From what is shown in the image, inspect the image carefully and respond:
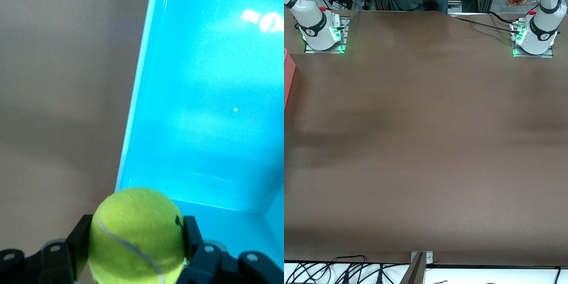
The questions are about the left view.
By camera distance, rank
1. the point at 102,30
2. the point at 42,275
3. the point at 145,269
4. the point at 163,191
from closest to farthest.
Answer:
the point at 42,275
the point at 145,269
the point at 102,30
the point at 163,191

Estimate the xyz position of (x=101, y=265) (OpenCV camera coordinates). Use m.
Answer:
(-0.023, 0.069, 0.128)

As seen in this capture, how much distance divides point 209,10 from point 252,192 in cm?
24.9

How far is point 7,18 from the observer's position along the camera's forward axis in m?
0.25

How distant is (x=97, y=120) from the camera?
0.960ft

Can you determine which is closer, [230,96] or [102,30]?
[102,30]

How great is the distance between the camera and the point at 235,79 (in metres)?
0.26

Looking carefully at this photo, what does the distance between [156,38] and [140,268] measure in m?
0.22

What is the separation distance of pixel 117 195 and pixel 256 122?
0.22 m

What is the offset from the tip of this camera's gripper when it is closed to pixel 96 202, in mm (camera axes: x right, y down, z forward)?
(-67, 32, 188)

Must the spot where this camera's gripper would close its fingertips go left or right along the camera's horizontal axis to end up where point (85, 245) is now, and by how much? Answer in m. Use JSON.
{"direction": "left", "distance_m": 0.032}

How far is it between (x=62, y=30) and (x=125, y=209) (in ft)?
0.69

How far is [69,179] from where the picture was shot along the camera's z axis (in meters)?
0.34

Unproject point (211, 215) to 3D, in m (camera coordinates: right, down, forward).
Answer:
(0.101, 0.107, 0.325)

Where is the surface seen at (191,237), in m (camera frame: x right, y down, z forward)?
(0.027, 0.053, 0.124)

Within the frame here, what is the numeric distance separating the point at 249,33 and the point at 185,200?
235mm

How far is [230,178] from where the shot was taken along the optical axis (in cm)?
32.0

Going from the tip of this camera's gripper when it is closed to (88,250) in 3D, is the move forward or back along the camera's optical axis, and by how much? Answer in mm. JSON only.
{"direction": "back", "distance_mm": 25}

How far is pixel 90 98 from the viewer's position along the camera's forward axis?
281mm

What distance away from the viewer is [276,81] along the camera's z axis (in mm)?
259

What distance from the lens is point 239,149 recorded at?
0.30 m

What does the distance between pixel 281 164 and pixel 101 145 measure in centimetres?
24.8

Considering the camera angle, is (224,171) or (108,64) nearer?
(108,64)

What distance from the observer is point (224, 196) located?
33.4 cm

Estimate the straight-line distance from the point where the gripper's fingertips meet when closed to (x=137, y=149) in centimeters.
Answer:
15.4

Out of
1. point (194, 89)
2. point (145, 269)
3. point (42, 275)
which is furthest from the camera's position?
point (194, 89)

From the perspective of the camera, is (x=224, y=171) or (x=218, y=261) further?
(x=224, y=171)
